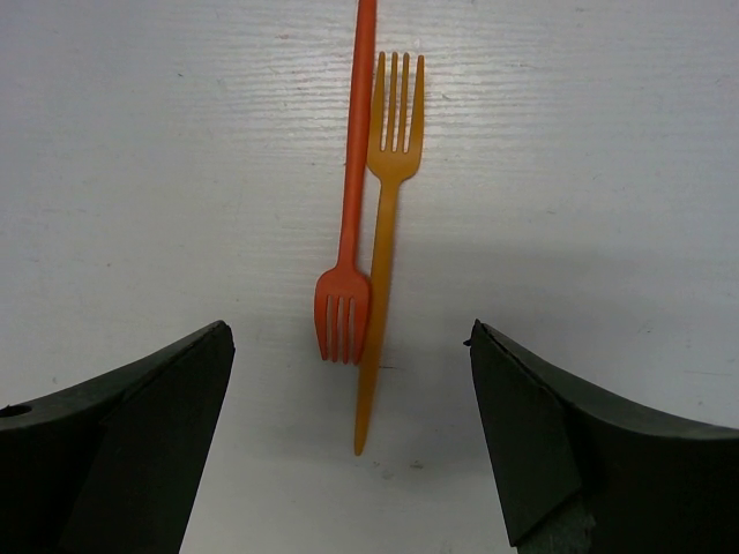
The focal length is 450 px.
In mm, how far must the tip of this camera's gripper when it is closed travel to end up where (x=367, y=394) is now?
73

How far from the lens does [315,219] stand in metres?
0.200

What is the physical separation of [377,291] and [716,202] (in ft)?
0.471

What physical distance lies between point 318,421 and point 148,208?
0.420 ft

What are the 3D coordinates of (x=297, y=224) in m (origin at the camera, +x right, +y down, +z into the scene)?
(-0.032, -0.026, 0.201)

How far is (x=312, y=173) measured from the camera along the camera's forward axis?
0.643ft

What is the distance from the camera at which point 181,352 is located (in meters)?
0.113

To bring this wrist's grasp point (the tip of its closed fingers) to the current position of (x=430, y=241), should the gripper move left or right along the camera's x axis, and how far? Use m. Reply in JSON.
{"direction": "right", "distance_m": 0.032}

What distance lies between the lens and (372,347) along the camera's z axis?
206mm

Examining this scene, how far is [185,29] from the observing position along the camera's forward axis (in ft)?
0.621

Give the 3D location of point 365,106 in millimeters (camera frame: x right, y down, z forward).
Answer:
(-2, -73, 186)

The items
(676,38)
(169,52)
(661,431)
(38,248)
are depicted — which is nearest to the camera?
(661,431)

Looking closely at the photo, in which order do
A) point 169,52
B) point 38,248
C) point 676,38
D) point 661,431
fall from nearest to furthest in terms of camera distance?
point 661,431 → point 676,38 → point 169,52 → point 38,248

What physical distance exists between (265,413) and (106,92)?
0.164 metres

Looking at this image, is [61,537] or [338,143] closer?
[61,537]

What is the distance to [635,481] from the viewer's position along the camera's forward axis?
0.059m

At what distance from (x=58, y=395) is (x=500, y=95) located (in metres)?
0.178

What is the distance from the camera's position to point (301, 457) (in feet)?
0.735

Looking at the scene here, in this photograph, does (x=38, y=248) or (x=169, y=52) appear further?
(x=38, y=248)

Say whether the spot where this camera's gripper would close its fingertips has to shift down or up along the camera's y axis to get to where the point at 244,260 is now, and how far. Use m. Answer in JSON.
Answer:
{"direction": "up", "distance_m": 0.027}

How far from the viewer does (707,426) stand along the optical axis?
0.071m

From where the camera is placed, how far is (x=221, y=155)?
19.8 centimetres

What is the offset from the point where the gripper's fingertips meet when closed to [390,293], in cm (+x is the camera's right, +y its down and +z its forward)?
(1.6, -1.2, 5.3)

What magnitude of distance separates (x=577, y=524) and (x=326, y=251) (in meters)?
0.149

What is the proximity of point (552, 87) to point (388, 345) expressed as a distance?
12.8 centimetres

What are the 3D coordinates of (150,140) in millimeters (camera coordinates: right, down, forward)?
(-98, -64, 200)

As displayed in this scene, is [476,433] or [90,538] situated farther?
[476,433]
